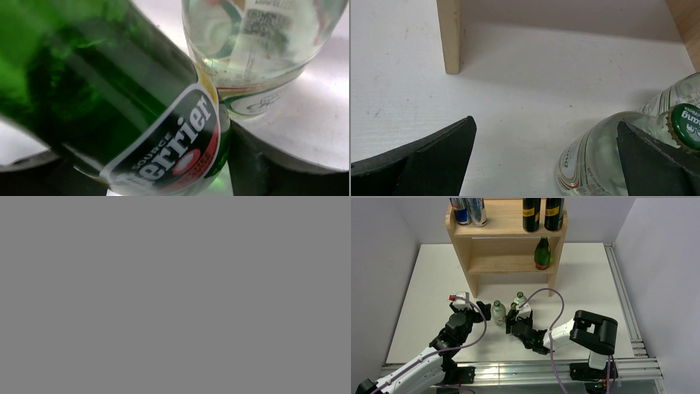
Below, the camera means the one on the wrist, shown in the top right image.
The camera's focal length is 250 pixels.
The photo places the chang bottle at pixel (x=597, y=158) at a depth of 18.6 centimeters.
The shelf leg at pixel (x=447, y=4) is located 12.7 centimeters from the end effector's fingertips.
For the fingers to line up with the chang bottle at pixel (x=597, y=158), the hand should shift 3.8 centimeters to the right.
